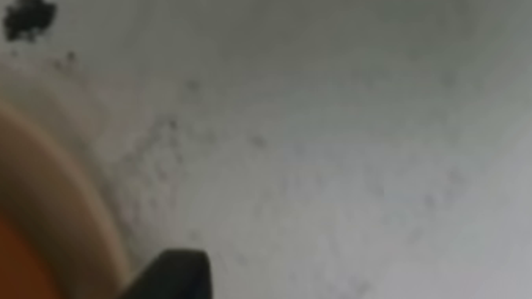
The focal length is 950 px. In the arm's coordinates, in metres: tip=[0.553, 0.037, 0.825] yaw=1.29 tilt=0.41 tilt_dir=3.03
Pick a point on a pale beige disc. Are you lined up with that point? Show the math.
Pale beige disc: at (77, 178)
Where the gripper would land: (433, 187)
Error right in the picture ≈ -0.079 m
Error up in the picture ≈ 0.001 m
Picture right, in the arm's axes = (cos(yaw), sin(yaw)) = (cos(1.29), sin(1.29)) = (0.277, 0.961)
Picture up, in the arm's axes = (-sin(yaw), cos(yaw)) = (-0.961, 0.277)
Move = error right · picture right + error up · picture up = -0.079 · (0.277, 0.961) + 0.001 · (-0.961, 0.277) = (-0.023, -0.076) m
Goal = tip + move = (0.553, 0.037) + (-0.023, -0.076) = (0.530, -0.039) m
Distance to move = √((-0.023)² + (-0.076)²) = 0.079 m
Lined up (within 0.02 m)? 0.079 ≥ 0.02, so no
